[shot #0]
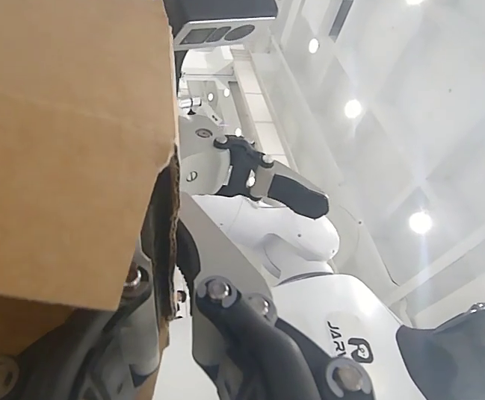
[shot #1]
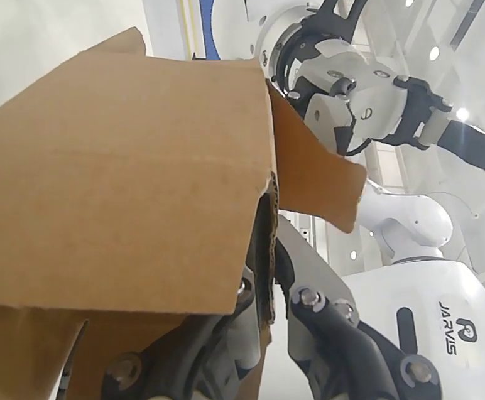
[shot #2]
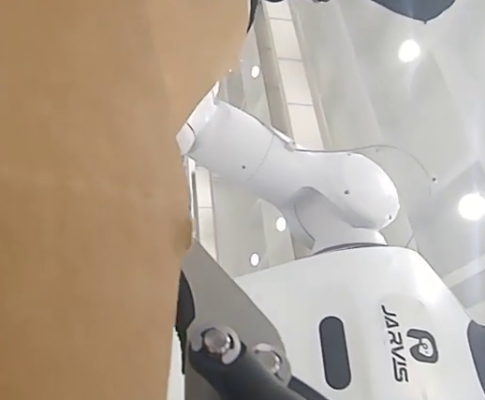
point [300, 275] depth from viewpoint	1.7 ft
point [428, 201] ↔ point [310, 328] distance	16.6 ft
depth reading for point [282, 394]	0.3 ft
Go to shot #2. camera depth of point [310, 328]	1.5 ft
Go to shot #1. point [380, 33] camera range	20.3 ft
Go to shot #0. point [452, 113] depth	14.5 ft
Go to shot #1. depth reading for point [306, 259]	0.3 ft
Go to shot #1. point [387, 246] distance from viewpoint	2.0 ft
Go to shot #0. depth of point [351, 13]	17.2 ft
